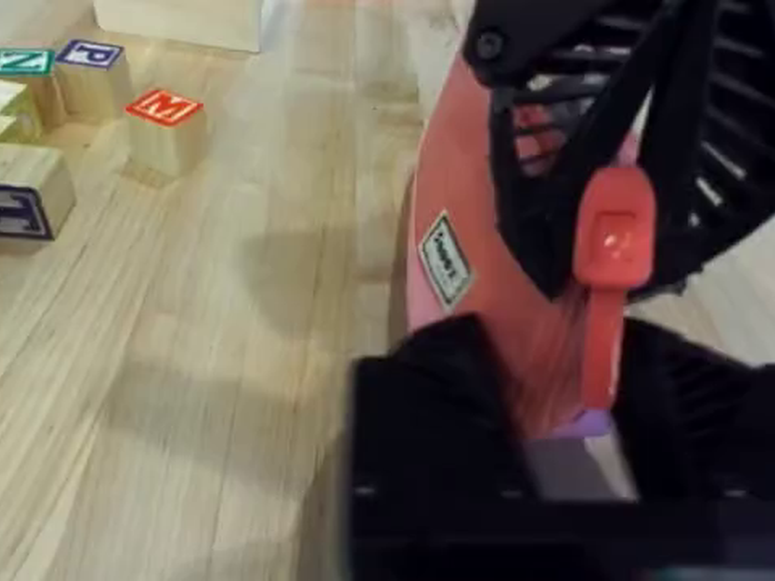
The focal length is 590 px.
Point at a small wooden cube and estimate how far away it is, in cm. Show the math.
Location: (168, 115)
Endpoints: (166, 91), (166, 173)
Span in pixels = 173 − 91 = 82 px
Physical span ≈ 4.3 cm
Distance = focal length × physical span / span in pixels = 590 × 4.3 / 82 = 30.9 cm
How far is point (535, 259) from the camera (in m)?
0.154
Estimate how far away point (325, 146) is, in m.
0.357
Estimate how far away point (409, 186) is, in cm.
34.1
